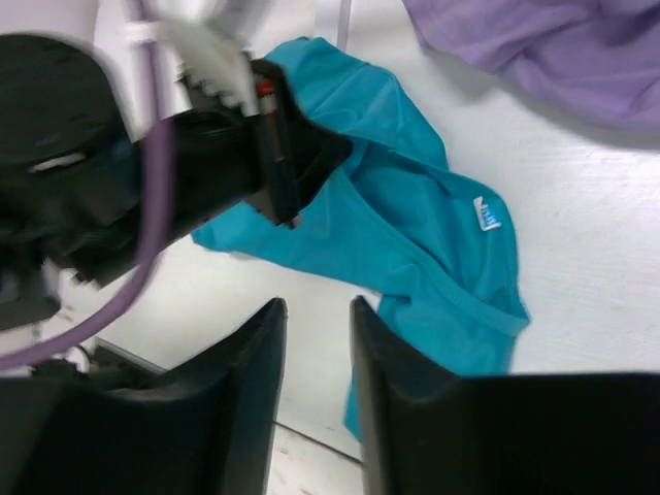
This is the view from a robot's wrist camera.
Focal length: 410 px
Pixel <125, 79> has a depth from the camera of 66.8cm.
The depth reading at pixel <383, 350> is 9.2cm.
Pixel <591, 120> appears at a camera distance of 28.8cm.
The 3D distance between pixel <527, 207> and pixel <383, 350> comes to 26.9cm.
